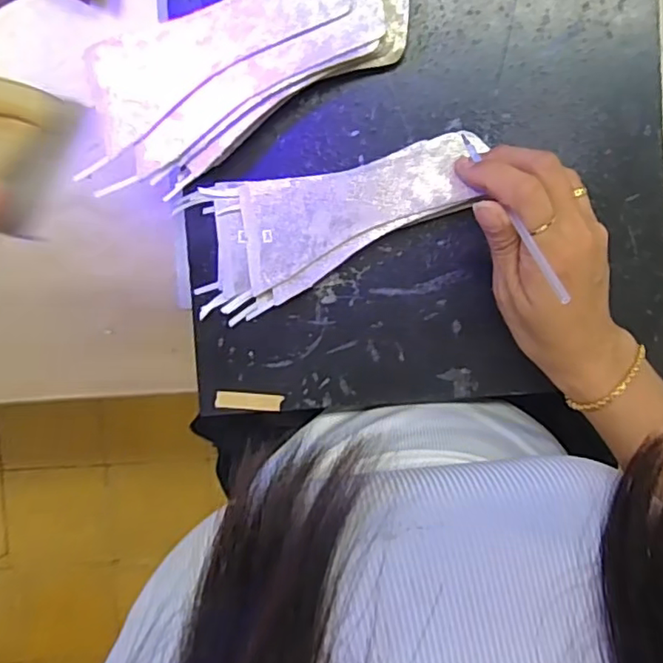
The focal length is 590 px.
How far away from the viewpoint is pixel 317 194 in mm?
348

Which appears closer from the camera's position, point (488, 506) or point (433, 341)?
point (488, 506)

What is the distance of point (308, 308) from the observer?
380mm

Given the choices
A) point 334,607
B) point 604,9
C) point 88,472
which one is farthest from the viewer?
point 88,472

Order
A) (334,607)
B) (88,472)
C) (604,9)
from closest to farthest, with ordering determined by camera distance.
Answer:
1. (334,607)
2. (604,9)
3. (88,472)

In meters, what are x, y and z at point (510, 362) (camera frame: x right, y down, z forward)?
(0.117, 0.019, 0.371)

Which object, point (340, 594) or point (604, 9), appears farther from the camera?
point (604, 9)

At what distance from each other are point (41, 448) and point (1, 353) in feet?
3.092

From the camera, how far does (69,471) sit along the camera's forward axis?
131.7cm

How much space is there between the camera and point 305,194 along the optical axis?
34.9 centimetres

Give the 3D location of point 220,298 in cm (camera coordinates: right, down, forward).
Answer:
(-6.4, -2.4, 37.8)

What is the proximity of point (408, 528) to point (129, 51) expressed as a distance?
0.962 feet

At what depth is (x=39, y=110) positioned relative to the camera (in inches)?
7.87

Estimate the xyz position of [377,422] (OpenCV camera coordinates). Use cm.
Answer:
(3.4, 5.5, 39.4)

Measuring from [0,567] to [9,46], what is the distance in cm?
122.4

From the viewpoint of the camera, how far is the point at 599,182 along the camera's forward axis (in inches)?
13.20

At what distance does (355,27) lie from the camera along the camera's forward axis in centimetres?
31.5

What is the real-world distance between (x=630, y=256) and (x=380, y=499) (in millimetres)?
220

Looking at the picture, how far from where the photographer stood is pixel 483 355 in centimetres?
37.2

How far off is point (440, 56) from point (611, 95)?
0.109 meters

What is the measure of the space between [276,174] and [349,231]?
0.197 feet

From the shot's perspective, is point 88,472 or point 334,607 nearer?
point 334,607

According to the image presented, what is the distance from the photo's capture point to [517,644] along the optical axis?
21.6 cm
